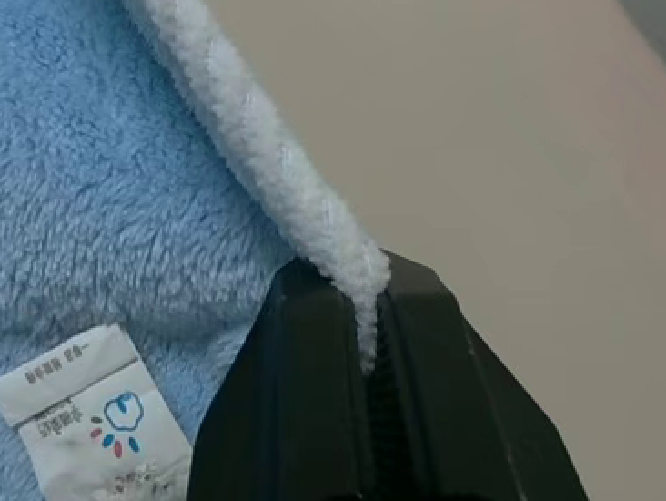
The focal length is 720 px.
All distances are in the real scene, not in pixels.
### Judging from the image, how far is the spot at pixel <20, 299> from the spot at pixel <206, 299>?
Best guess: 2.6 cm.

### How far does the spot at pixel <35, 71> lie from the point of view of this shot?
I'd estimate 9.8 cm.

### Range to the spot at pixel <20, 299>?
The depth is 9.7 cm.

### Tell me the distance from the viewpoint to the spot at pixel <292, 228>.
Depth: 8.2 cm.

